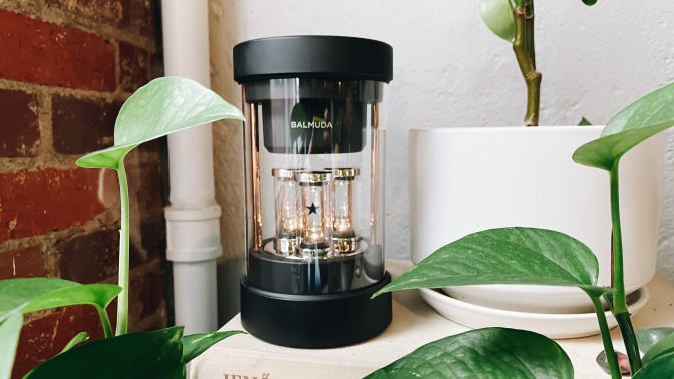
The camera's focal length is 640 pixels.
<question>Can you estimate how long the black speaker cap at column 312, row 59 is?</question>
<answer>111mm.</answer>
<question>how long is the thing, the white saucer at column 526, row 319</question>
<answer>151mm.</answer>
<question>Would a 280mm slot accommodate the white ceramic planter at column 532, row 199 widthwise? (Y/N)</question>
<answer>Y.</answer>
<question>What is the distance between the camera and the black speaker cap at column 312, row 59?</question>
<answer>443mm.</answer>
